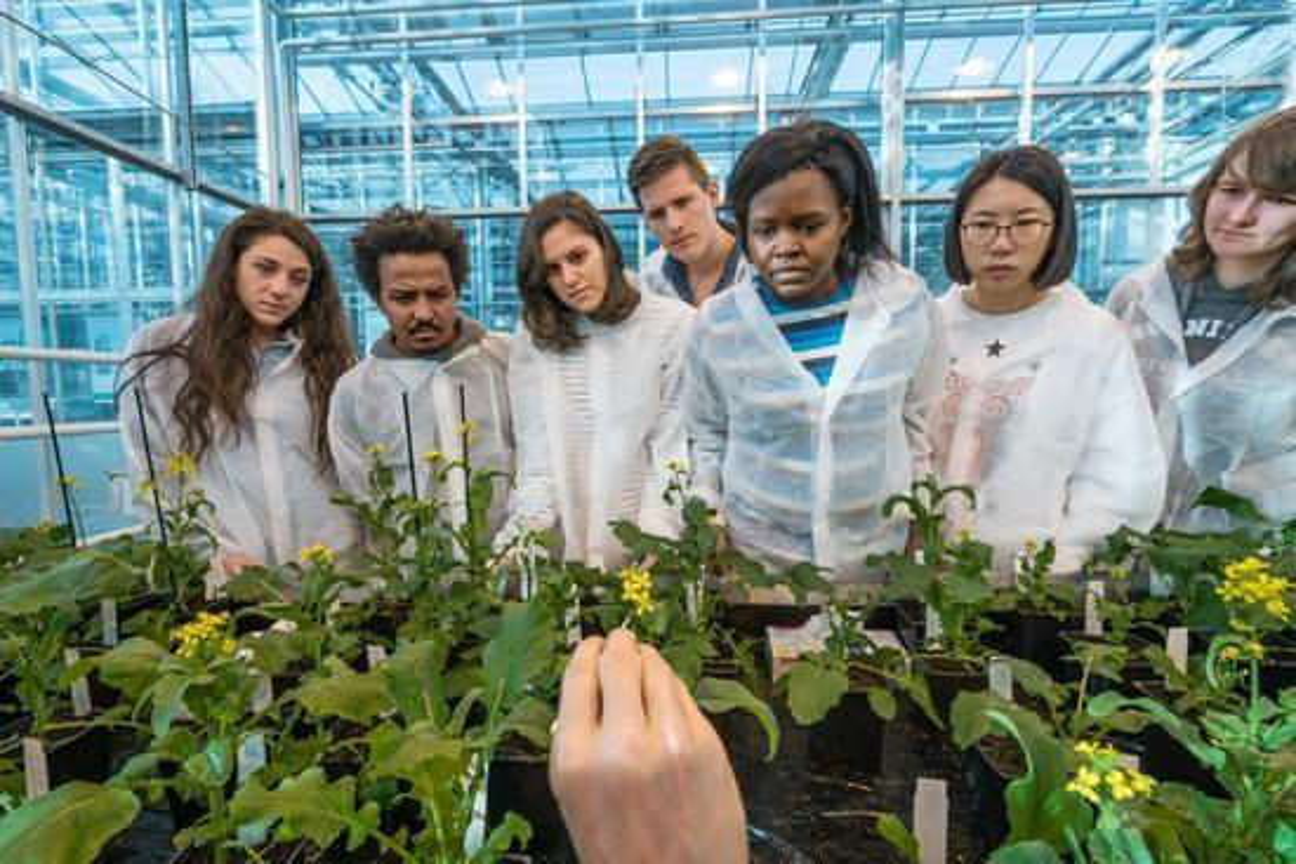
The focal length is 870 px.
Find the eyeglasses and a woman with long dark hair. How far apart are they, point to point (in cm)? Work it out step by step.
Eyeglasses: at (1014, 231), depth: about 129.9 cm
Woman with long dark hair: at (811, 361), depth: about 132.9 cm
Gap in the image plane: about 35.4 cm
Depth gap = 132.9 - 129.9 = 3.0 cm
Distance = sqrt(gap in the image plane^2 + depth gap^2) = sqrt(35.4^2 + 3.0^2) = 35.5 cm
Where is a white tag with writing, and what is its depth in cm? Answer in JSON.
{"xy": [246, 771], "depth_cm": 85.7}
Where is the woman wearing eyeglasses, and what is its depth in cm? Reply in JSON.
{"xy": [1035, 377], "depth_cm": 140.2}
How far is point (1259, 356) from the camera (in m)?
1.391
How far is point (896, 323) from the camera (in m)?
1.313
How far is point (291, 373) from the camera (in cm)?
161.3
